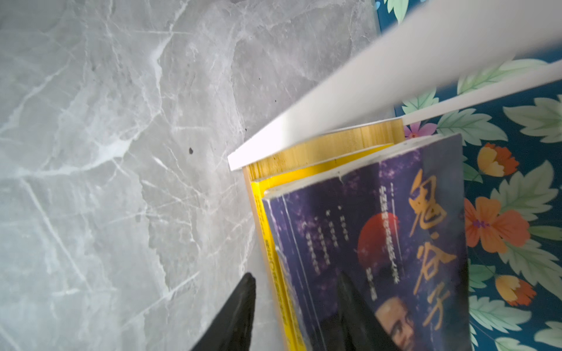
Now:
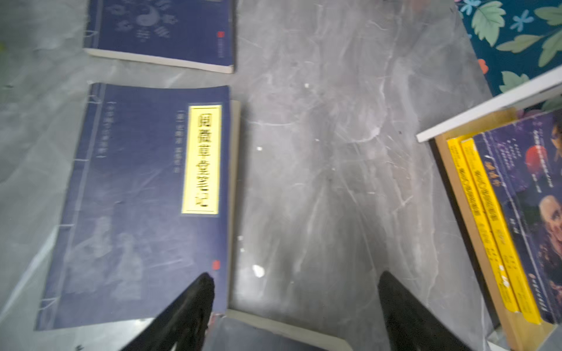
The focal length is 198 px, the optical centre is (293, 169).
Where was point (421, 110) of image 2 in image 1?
[255, 110]
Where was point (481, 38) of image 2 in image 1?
[389, 9]
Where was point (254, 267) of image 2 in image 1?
out of view
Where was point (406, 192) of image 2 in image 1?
[182, 270]
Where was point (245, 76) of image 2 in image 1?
out of view
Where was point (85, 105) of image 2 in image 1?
out of view
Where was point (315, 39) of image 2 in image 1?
out of view
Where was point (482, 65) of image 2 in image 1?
hidden
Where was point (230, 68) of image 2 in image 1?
out of view
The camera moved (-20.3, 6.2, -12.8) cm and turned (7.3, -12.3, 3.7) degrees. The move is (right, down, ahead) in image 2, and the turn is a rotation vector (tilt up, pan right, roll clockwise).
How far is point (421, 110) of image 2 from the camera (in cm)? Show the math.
In image 1: (255, 110)
Lens distortion: small
Without the rotation = (255, 110) rotated by (-7.3, 12.3, -3.7) degrees = (296, 139)
Disparity in x = 296 - 421 = -125 px
Pixels from centre = 296 - 293 = 3 px
Depth = (focal length * move right - pixels from centre * move ahead) / disparity = (198 * (-20.3) - 3 * (-12.8)) / (-125) = (-4019.4 - (-38.4)) / (-125) = -3981 / (-125) = 31.8 cm
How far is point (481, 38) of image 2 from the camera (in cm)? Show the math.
In image 1: (389, 9)
Lens distortion: small, but non-square pixels can throw off triangulation
Depth ~ 41.8 cm
